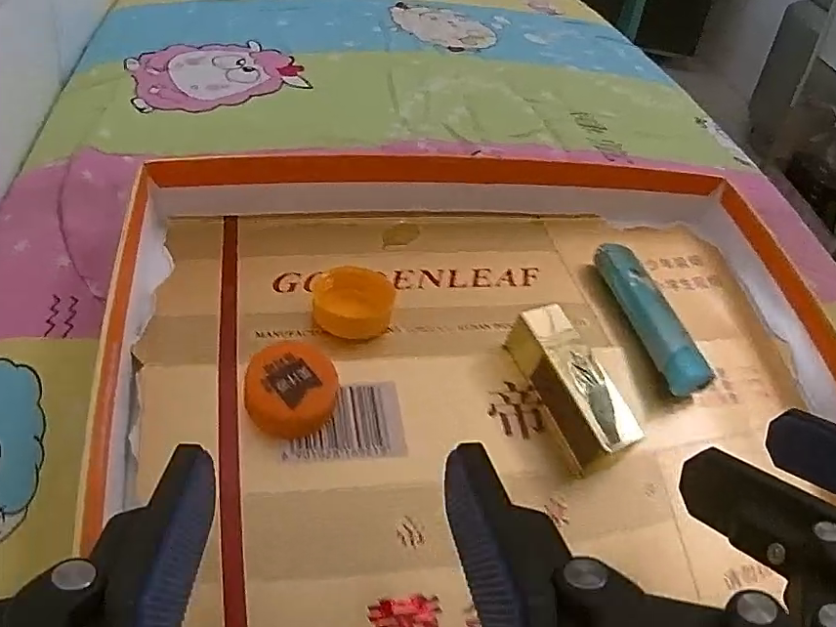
The width across the orange cap at (289, 381) works out to 2.9 cm.
The photo places the orange cap at (289, 381) at a depth of 18.5 cm.
